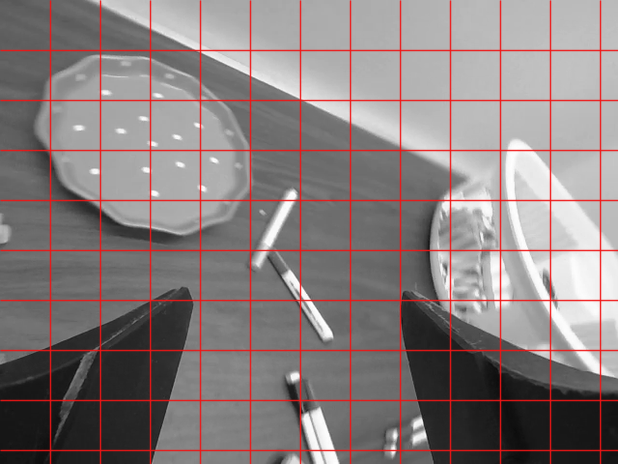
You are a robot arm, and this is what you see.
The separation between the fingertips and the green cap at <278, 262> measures 27.0 centimeters.
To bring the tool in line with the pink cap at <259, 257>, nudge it left.
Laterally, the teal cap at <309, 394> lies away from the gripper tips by 0.3 centimeters to the right.
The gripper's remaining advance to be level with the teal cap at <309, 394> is 5.1 centimeters.
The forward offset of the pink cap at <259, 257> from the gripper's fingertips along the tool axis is 17.0 centimeters.
